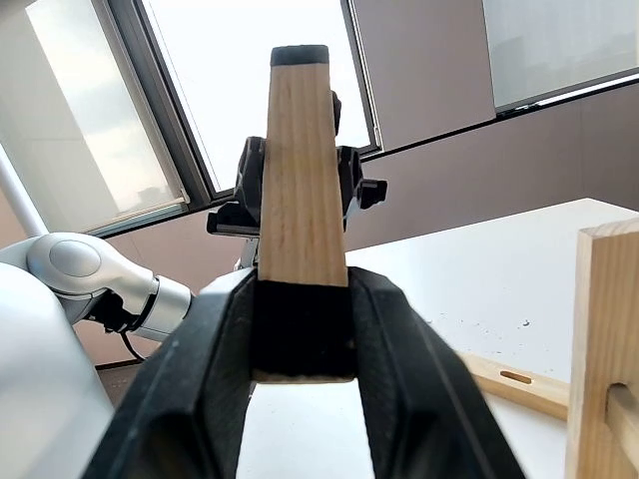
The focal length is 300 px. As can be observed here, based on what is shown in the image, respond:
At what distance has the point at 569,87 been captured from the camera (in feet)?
4.015

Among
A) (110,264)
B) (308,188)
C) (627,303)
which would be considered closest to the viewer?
(308,188)

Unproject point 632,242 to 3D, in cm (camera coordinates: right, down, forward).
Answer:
(16.7, -0.7, 15.6)

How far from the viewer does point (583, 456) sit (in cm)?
19.0

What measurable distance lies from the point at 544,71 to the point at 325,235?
164.9cm

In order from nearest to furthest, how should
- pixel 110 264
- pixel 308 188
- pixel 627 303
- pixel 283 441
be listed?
pixel 308 188 < pixel 627 303 < pixel 110 264 < pixel 283 441

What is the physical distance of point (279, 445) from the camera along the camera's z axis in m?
0.368

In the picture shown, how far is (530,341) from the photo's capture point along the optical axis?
0.399m

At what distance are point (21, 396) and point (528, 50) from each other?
1.735m

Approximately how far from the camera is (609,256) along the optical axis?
16.1cm

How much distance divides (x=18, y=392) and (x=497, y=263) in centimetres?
70.1

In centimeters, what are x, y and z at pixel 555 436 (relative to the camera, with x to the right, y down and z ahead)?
(23.0, 17.0, 28.4)

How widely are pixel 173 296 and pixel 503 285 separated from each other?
52.7 centimetres

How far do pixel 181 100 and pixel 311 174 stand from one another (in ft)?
5.144

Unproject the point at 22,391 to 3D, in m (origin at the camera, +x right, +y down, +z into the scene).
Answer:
(-0.200, 0.093, 0.205)

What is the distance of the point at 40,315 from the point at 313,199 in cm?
25.6

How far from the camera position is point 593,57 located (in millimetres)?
1187

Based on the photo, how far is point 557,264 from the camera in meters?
0.541

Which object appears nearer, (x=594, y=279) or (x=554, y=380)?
(x=594, y=279)

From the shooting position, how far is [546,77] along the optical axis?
1235 millimetres

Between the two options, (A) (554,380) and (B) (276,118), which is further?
(A) (554,380)

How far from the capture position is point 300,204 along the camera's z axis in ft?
0.351
